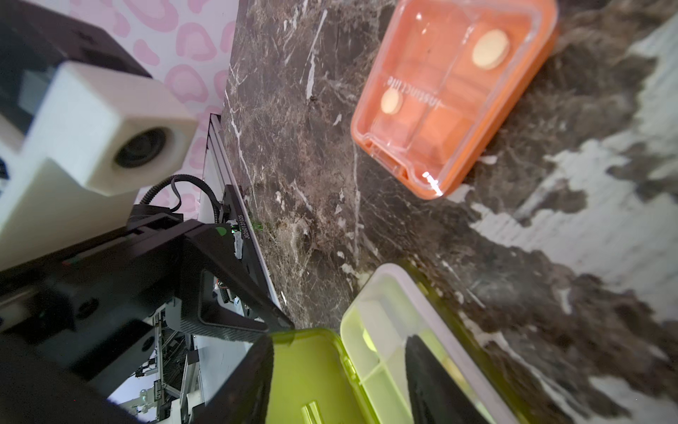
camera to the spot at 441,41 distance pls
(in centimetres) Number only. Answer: 9.9
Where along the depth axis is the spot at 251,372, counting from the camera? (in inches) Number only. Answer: 2.9
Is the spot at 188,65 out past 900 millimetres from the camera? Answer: No
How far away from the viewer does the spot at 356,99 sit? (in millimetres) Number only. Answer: 158
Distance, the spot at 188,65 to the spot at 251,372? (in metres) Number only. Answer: 0.541
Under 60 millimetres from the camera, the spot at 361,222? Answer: No
